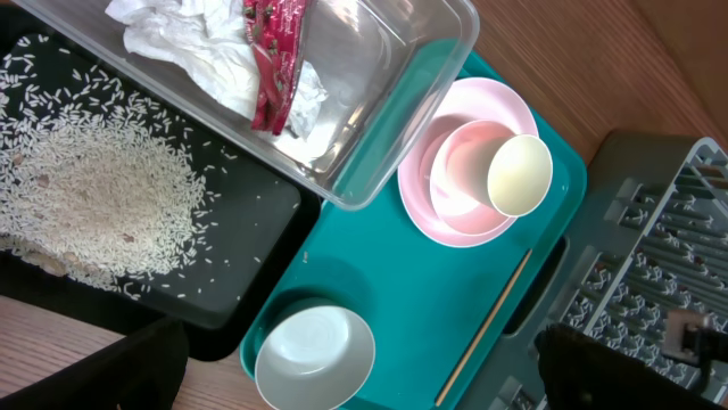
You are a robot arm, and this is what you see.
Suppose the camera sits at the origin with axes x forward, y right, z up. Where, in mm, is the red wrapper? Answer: (281, -69, 145)
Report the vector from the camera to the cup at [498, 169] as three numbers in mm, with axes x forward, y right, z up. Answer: (334, 121, 34)
